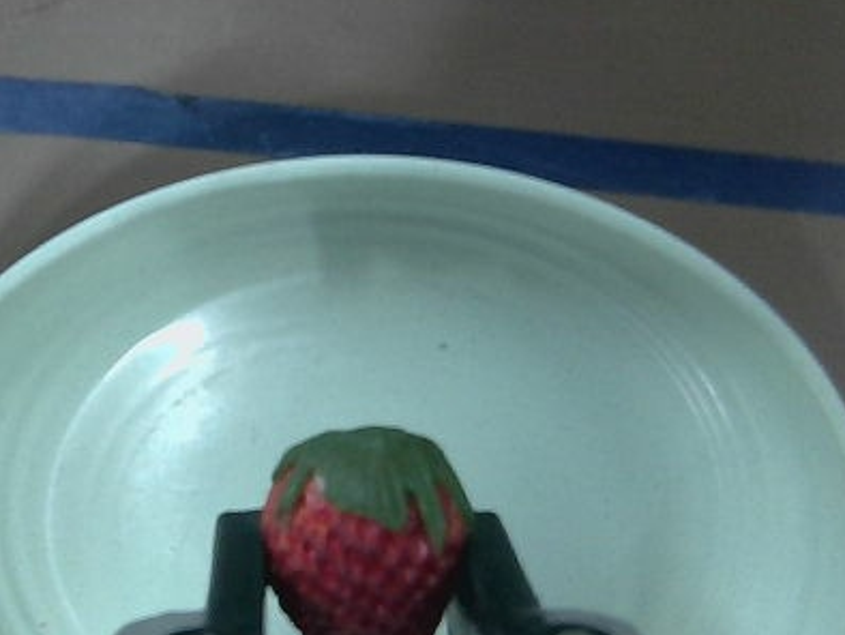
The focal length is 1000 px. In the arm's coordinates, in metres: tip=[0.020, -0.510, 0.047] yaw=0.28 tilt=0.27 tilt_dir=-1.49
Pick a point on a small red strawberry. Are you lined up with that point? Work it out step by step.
Small red strawberry: pixel (365, 522)
Where the gripper would land: (362, 570)
Error right in the picture ≈ 0.000 m
Error up in the picture ≈ 0.021 m
Picture right, in the arm's axes = (cos(yaw), sin(yaw)) = (cos(0.28), sin(0.28)) = (0.961, 0.276)
Picture up, in the arm's axes = (-sin(yaw), cos(yaw)) = (-0.276, 0.961)
Move = error right · picture right + error up · picture up = 0.000 · (0.961, 0.276) + 0.021 · (-0.276, 0.961) = (-0.006, 0.020) m
New position = tip + move = (0.020, -0.510) + (-0.006, 0.020) = (0.014, -0.490) m
Distance to move = √((-0.006)² + 0.020²) = 0.021 m
Lined up (within 0.02 m)? 0.021 ≥ 0.02, so no
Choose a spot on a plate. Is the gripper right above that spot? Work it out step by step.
Plate: pixel (661, 447)
Where the gripper would land: (362, 570)
Error right in the picture ≈ 0.057 m
Error up in the picture ≈ -0.004 m
Picture right, in the arm's axes = (cos(yaw), sin(yaw)) = (cos(0.28), sin(0.28)) = (0.961, 0.276)
Picture up, in the arm's axes = (-sin(yaw), cos(yaw)) = (-0.276, 0.961)
Move = error right · picture right + error up · picture up = 0.057 · (0.961, 0.276) + (-0.004) · (-0.276, 0.961) = (0.056, 0.012) m
New position = tip + move = (0.020, -0.510) + (0.056, 0.012) = (0.076, -0.498) m
Distance to move = √(0.056² + 0.012²) = 0.057 m
Lined up (within 0.02 m)? 0.057 ≥ 0.02, so no
